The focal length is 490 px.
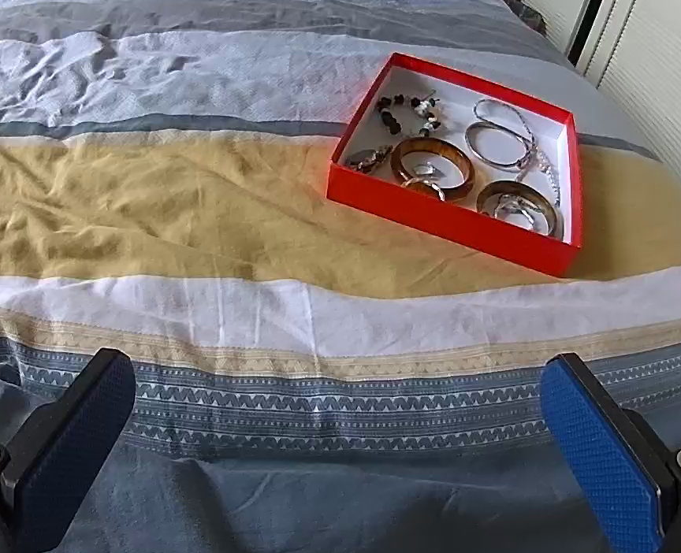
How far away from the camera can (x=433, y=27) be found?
630 mm

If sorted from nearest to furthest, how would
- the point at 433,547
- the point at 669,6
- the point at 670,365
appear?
1. the point at 433,547
2. the point at 670,365
3. the point at 669,6

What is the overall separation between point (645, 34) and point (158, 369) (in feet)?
4.866

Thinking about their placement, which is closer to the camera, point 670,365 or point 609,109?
point 670,365

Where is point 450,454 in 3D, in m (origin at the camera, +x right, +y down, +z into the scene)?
(0.063, 0.106, 0.267)

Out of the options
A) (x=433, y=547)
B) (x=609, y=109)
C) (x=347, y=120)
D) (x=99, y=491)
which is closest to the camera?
(x=99, y=491)

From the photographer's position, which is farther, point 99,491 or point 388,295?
point 388,295

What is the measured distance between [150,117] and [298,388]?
0.289 m

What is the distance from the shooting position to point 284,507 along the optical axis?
233 mm

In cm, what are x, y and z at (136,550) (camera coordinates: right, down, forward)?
(-9.7, 13.6, 19.5)

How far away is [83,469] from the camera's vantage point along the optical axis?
0.077 meters

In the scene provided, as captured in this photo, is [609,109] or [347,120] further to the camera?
[609,109]

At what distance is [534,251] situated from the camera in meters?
0.349

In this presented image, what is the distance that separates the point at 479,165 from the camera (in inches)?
17.03

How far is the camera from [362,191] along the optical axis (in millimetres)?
361

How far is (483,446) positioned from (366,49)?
0.459 meters

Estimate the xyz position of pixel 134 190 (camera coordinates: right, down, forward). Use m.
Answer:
(-0.159, -0.063, 0.347)

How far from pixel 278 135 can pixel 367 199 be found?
0.110 metres

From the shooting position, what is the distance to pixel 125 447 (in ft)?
0.772

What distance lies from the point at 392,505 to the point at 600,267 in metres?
0.262

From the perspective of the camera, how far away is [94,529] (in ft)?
0.631

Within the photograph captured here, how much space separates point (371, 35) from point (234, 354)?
468 millimetres

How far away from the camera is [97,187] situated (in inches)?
13.59
